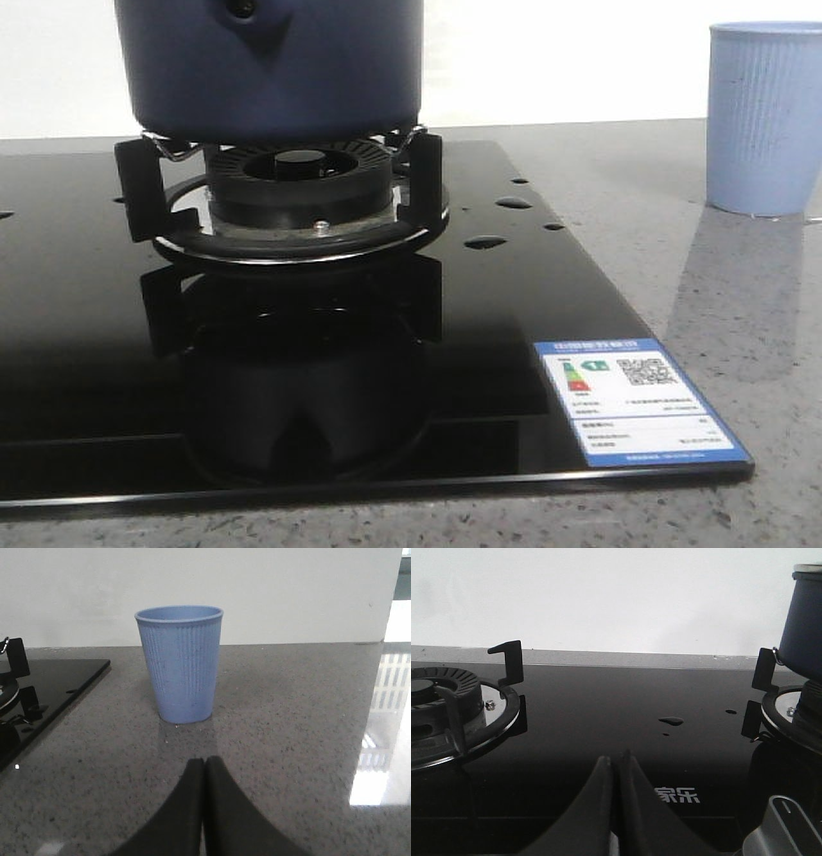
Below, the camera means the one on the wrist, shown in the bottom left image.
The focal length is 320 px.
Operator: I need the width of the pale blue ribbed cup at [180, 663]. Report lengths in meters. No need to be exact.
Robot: My estimate is 0.06 meters.
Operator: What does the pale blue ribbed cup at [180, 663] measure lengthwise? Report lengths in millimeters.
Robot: Around 121 millimeters, longest side.
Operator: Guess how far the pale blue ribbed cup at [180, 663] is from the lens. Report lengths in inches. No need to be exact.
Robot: The pale blue ribbed cup at [180, 663] sits about 11 inches away.
